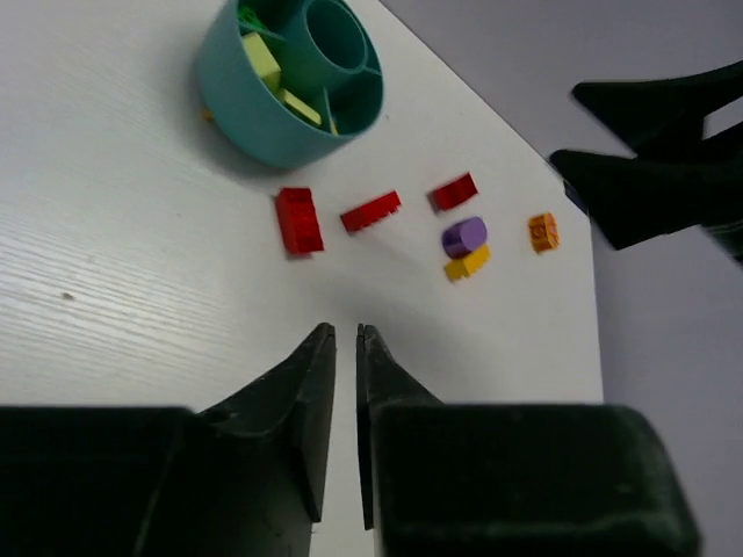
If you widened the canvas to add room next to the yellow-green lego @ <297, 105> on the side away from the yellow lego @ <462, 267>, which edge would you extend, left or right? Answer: Left.
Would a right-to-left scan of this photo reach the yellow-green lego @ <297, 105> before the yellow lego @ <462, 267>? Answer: No.
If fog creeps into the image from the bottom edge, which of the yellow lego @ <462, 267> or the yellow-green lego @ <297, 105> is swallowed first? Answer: The yellow lego.
